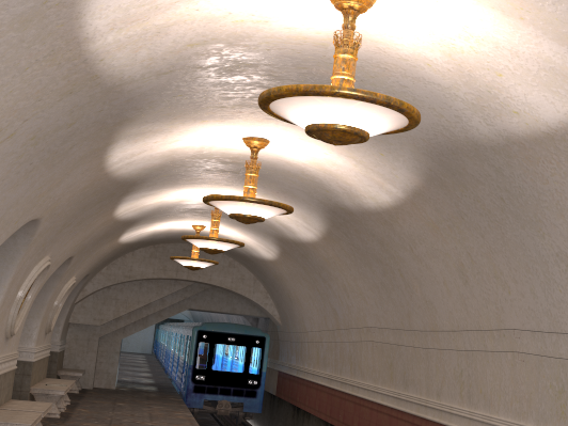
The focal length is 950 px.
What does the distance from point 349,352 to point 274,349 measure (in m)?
9.79

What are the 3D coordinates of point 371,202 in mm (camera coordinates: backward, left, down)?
(-11528, -1062, -131)

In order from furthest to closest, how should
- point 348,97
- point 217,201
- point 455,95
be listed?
point 217,201, point 455,95, point 348,97

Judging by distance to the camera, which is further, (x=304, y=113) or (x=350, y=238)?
(x=350, y=238)

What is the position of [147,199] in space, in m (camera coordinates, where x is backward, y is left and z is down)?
(-14.94, 2.08, -0.21)

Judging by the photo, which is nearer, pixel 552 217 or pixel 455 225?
pixel 552 217

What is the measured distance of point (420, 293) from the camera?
12219 millimetres

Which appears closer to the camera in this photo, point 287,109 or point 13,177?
point 287,109

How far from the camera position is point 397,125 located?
5.82m

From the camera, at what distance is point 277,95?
5.58 m

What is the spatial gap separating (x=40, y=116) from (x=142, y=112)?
5.72 feet

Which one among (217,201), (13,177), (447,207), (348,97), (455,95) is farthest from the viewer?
(217,201)

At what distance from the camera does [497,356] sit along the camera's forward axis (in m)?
10.0

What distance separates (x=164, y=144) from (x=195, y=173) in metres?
2.61

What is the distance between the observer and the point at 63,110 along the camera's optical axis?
7.18m

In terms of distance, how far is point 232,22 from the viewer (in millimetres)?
6496

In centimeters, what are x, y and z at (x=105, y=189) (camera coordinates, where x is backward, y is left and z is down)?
(-1208, 220, -29)

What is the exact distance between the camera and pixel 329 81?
795cm

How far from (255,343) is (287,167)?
50.5 feet

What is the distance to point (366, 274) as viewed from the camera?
14398 millimetres

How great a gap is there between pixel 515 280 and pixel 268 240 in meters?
10.2

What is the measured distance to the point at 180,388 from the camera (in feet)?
94.3

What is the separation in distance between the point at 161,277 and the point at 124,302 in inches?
56.2
